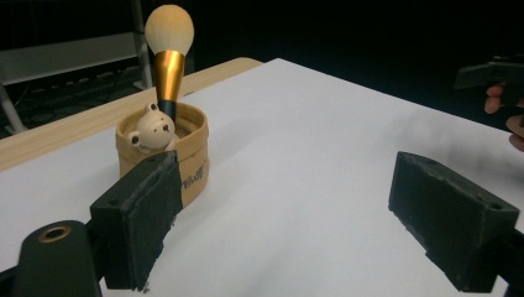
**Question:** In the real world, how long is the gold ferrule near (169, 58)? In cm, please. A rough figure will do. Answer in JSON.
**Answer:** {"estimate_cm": 5}

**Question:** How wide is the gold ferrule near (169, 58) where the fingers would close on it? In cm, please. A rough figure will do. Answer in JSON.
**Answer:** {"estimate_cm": 2}

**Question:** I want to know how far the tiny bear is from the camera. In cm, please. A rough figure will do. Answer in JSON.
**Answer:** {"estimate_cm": 19}

